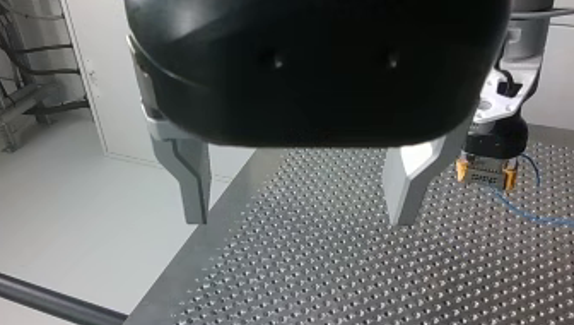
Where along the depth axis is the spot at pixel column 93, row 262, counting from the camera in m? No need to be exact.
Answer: 1.6 m
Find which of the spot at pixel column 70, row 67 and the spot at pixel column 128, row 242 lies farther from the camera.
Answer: the spot at pixel column 70, row 67
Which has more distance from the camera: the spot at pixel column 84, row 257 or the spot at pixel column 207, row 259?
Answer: the spot at pixel column 84, row 257
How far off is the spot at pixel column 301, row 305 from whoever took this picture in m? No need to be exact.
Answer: 0.6 m
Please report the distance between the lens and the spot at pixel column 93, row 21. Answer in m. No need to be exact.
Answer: 1.8 m
